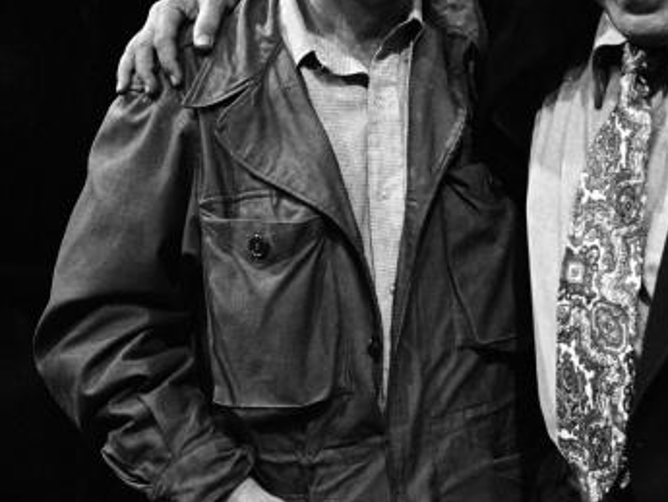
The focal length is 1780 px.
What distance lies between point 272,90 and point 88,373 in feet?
1.31

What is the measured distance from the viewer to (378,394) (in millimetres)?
2067

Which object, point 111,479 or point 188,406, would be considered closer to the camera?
point 188,406

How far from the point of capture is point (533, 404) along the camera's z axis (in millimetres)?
2141

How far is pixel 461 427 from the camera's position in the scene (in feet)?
6.82

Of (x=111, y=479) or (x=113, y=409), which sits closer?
(x=113, y=409)

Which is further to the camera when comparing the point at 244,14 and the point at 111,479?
the point at 111,479

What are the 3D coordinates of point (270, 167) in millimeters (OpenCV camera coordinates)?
(-74, -97, 2083)

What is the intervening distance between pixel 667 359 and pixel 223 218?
559mm

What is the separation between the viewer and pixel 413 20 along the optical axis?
2.14m

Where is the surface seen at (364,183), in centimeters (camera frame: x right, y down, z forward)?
(4, -8, 212)

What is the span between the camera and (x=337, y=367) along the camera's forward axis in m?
2.07

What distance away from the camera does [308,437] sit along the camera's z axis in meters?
2.09

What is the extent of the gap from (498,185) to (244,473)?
17.8 inches

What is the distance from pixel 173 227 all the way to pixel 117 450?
0.27 metres

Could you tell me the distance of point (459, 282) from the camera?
208 centimetres

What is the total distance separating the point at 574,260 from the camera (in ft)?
6.40

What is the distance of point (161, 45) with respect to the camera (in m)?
2.15

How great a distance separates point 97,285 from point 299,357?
258 mm

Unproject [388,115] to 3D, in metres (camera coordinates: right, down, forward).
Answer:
(0.06, -0.16, 2.13)

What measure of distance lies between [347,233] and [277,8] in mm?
316
